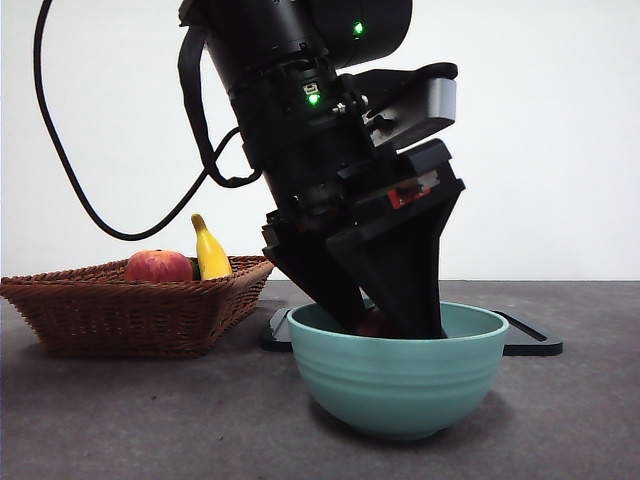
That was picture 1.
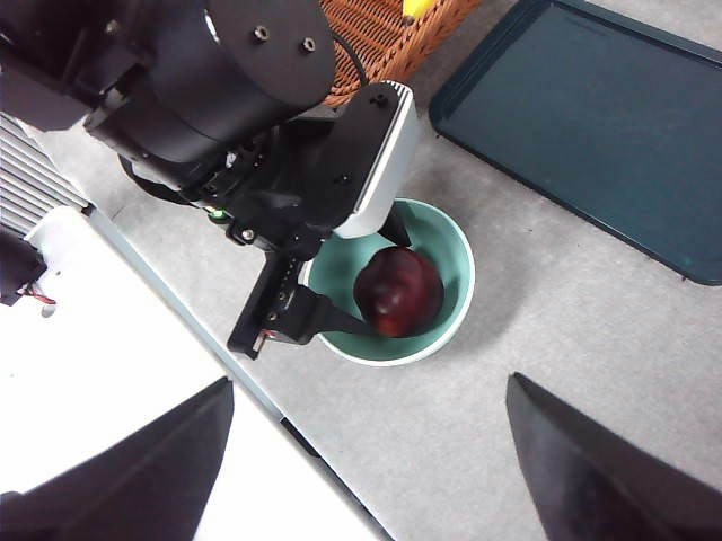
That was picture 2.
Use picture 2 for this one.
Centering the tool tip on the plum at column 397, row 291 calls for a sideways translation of 17mm to the right.
